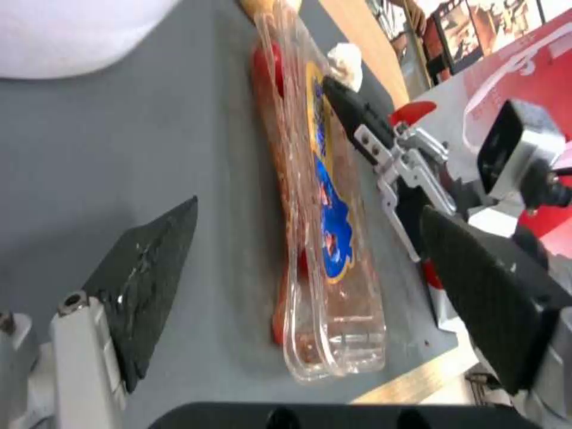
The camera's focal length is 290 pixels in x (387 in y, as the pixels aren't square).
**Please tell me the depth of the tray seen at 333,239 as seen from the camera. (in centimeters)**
19 centimeters

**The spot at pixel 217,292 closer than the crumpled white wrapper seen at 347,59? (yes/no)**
yes

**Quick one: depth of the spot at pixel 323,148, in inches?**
8 inches

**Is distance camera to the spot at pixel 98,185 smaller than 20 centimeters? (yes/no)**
yes

